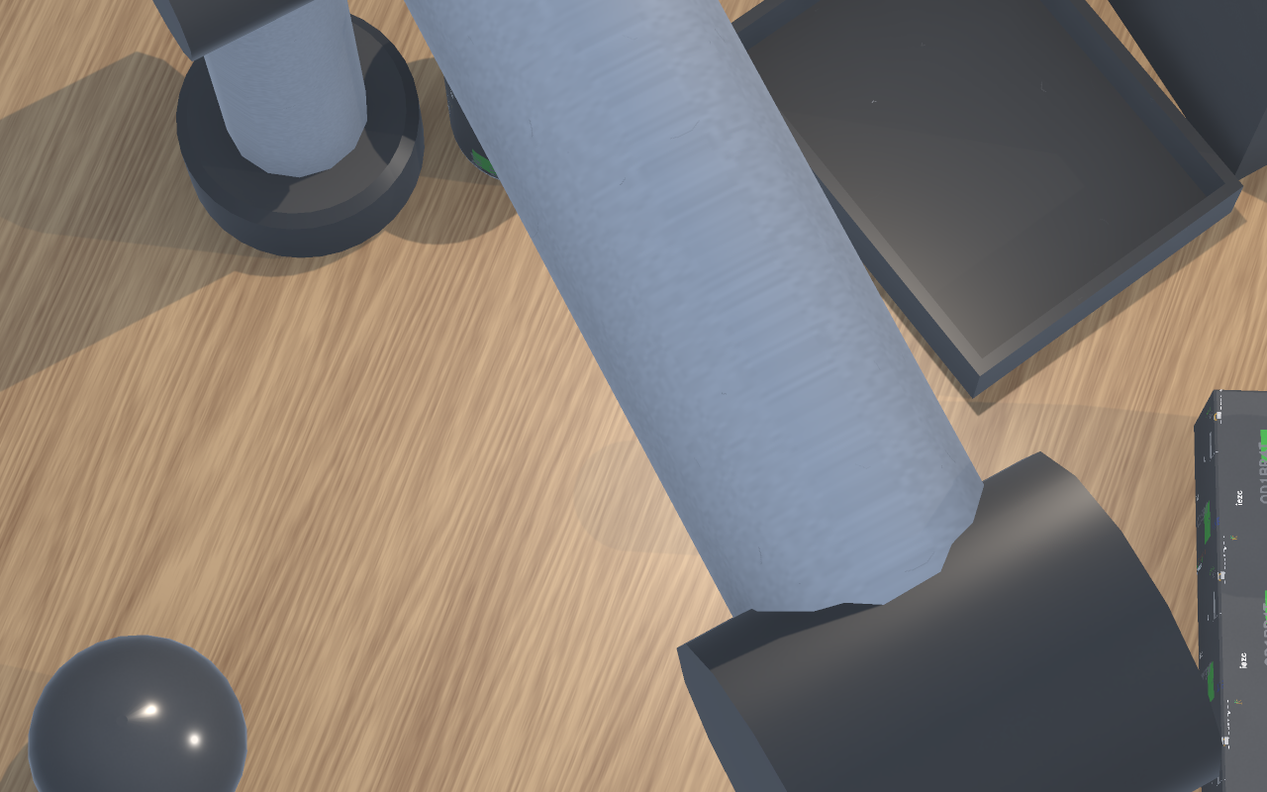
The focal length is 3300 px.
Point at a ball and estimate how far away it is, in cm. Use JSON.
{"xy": [138, 722], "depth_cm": 98.4}
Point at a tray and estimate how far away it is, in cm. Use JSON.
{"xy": [988, 160], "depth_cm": 110.6}
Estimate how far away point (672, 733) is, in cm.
105.1
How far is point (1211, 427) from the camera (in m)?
1.046
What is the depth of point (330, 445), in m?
1.080
